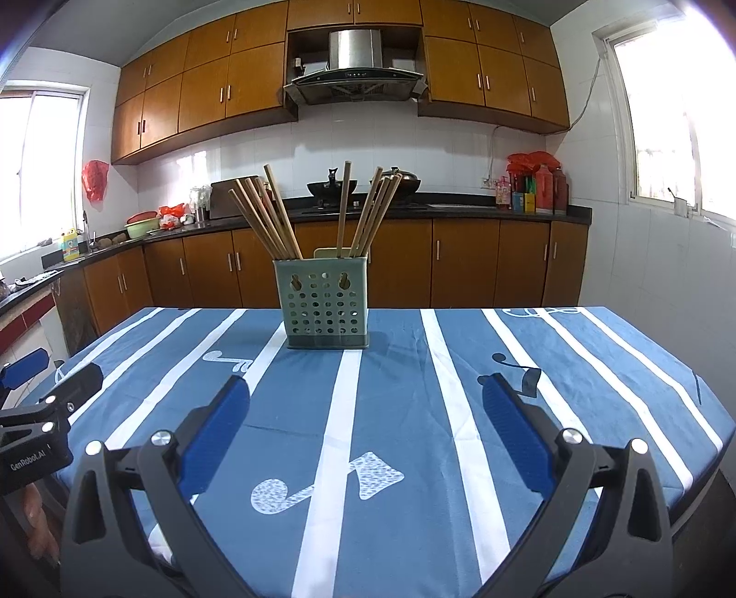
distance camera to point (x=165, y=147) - 1.6 meters
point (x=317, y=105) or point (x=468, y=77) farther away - point (x=317, y=105)
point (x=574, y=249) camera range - 1.5 meters
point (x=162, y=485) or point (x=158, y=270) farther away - point (x=158, y=270)
